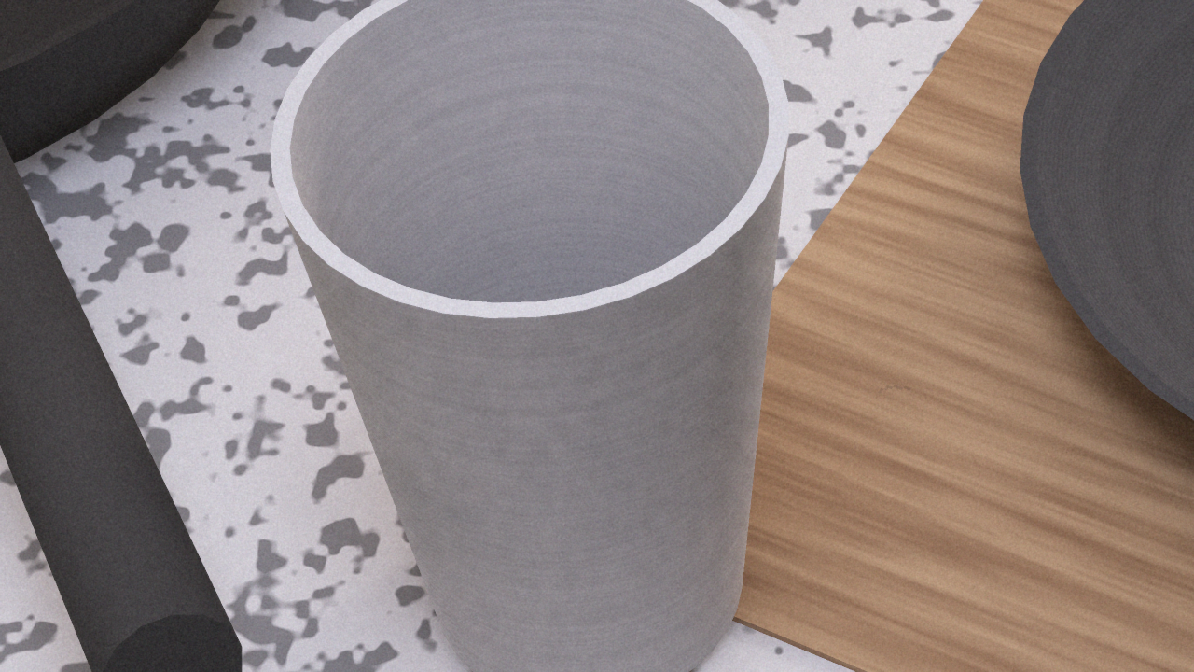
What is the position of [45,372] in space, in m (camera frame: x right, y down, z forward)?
(-0.091, 0.006, 0.502)

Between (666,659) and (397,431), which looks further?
(666,659)

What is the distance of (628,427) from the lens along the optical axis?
46.0 centimetres

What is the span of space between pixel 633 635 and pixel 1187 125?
0.167 m

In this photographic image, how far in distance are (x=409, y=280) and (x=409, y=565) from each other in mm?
64

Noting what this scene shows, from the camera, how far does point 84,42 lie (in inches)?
23.33

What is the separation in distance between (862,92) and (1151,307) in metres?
0.094

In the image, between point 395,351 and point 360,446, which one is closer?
point 395,351

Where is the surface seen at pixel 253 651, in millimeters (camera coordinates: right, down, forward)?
(-61, 56, 539)

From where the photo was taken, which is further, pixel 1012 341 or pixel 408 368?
pixel 1012 341

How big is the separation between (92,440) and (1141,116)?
22.2cm

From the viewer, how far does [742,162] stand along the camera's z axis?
48.2cm

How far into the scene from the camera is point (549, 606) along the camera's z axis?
19.56 inches

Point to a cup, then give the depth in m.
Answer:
(568, 407), 0.452 m

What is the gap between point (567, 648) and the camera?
50.7 centimetres

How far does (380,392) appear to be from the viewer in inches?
18.33

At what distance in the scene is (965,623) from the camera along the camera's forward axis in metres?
0.529

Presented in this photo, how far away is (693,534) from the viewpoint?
0.493 m
